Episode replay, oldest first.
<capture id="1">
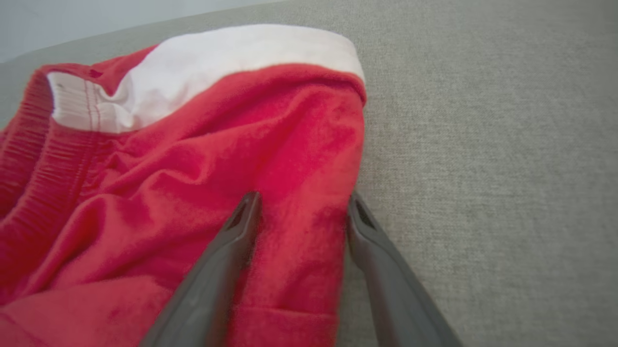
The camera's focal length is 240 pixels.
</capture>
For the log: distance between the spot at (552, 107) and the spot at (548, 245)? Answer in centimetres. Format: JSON {"estimate_cm": 7.6}
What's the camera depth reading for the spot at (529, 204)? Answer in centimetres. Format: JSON {"estimate_cm": 9.6}
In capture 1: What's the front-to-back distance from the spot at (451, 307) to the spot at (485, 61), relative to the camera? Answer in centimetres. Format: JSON {"estimate_cm": 5.4}
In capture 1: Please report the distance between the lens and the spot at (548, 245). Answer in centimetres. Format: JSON {"estimate_cm": 8.8}
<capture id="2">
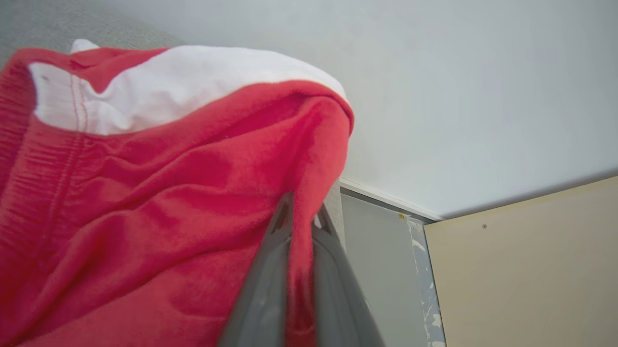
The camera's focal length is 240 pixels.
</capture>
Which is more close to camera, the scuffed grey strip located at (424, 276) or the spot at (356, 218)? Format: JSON {"estimate": "spot at (356, 218)"}
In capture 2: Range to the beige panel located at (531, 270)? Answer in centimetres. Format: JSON {"estimate_cm": 65.2}
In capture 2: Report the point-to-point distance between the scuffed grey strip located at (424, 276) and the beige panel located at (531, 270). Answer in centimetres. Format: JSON {"estimate_cm": 31.5}
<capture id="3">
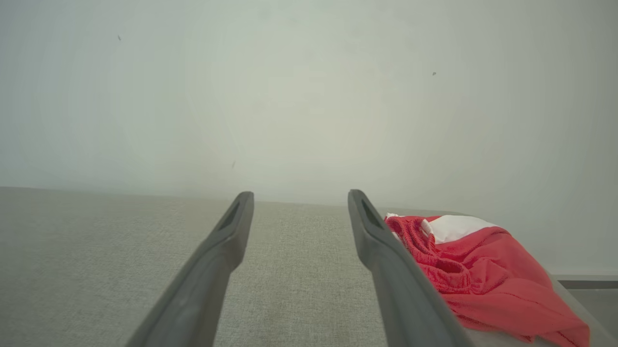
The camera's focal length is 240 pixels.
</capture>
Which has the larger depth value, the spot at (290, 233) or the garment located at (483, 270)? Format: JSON {"estimate": "spot at (290, 233)"}
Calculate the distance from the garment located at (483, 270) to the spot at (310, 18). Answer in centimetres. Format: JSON {"estimate_cm": 44.1}
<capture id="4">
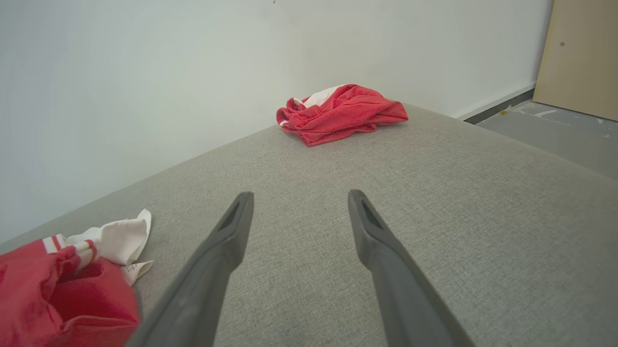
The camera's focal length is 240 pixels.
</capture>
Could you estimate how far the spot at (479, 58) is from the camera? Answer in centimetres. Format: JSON {"estimate_cm": 72.9}
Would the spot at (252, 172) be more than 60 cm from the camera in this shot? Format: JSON {"estimate": false}
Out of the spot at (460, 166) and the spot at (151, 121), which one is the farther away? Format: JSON {"estimate": "spot at (151, 121)"}
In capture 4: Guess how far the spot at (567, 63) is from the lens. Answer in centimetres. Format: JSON {"estimate_cm": 72.6}
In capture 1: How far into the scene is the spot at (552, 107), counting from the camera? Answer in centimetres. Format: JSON {"estimate_cm": 11.5}
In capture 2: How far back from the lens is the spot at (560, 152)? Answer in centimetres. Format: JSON {"estimate_cm": 49.7}
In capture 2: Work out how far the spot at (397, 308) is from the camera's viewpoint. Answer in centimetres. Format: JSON {"estimate_cm": 71.9}
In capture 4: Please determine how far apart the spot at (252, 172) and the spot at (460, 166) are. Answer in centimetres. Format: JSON {"estimate_cm": 24.1}
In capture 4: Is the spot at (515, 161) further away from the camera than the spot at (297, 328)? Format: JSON {"estimate": true}
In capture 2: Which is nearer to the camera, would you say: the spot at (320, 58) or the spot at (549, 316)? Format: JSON {"estimate": "spot at (320, 58)"}
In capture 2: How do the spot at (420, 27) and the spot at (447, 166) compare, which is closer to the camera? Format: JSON {"estimate": "spot at (420, 27)"}
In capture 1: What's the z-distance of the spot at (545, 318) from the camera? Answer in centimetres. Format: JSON {"estimate_cm": 7.8}
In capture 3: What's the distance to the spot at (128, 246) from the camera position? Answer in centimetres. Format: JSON {"estimate_cm": 27.5}
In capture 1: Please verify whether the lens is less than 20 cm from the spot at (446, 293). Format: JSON {"estimate": true}
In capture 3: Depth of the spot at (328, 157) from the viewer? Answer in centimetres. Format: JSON {"estimate_cm": 50.1}
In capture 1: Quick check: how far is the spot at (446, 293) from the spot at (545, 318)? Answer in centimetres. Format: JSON {"estimate_cm": 3.3}
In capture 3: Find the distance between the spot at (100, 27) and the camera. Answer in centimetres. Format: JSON {"estimate_cm": 40.8}
